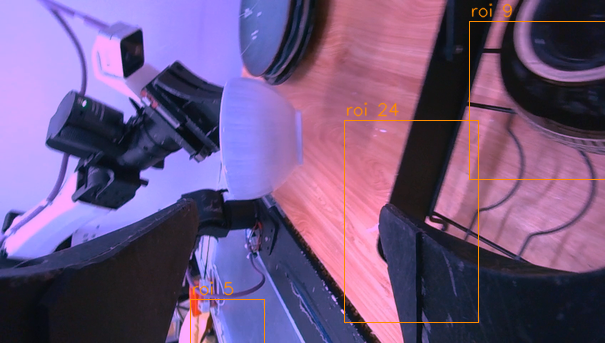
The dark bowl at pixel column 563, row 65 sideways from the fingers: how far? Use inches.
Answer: Right by 4.6 inches
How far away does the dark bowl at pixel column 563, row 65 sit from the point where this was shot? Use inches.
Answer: 5.0 inches
